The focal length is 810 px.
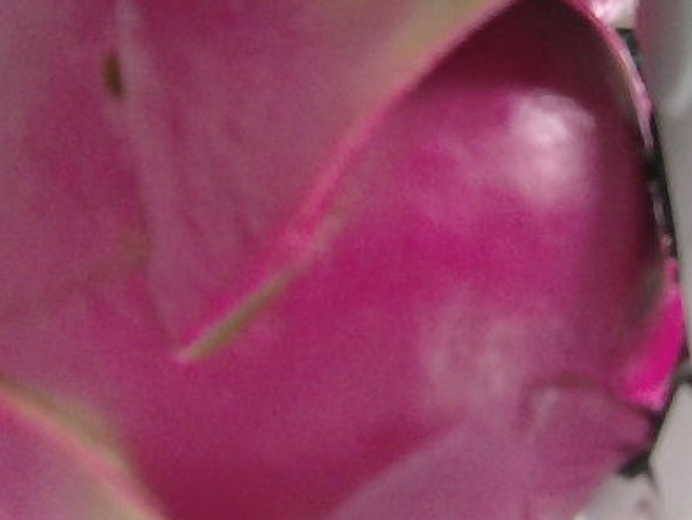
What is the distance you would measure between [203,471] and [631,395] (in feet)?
0.17

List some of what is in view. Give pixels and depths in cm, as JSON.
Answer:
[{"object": "fruit", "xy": [287, 256], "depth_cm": 8.7}]

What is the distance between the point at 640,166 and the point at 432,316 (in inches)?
1.23

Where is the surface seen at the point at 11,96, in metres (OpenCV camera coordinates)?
(-0.036, -0.018, 0.090)

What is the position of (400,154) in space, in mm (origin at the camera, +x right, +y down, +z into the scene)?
(6, -11, 86)

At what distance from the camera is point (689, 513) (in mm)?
92

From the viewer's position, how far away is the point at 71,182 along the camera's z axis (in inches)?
3.52

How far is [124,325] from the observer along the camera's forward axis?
0.09 metres

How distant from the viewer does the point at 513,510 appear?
99 millimetres

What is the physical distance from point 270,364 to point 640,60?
0.188 ft

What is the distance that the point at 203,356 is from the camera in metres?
0.09

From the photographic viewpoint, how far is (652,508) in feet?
0.33

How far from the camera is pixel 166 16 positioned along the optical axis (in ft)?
0.29

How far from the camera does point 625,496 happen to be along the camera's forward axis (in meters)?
0.10
